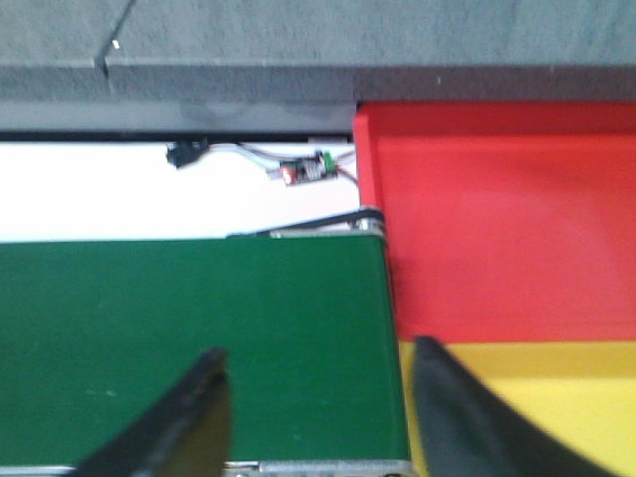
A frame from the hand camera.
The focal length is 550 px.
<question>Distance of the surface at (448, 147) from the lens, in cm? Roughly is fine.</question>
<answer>52 centimetres</answer>
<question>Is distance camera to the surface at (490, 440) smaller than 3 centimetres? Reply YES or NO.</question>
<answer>NO</answer>
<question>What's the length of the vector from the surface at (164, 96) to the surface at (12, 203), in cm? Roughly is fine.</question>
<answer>16 centimetres</answer>
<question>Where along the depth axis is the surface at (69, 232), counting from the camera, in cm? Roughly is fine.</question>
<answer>47 centimetres</answer>
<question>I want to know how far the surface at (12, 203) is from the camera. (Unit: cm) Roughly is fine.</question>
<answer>49 centimetres</answer>
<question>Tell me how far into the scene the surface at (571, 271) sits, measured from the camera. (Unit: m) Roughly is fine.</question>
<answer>0.43 metres</answer>
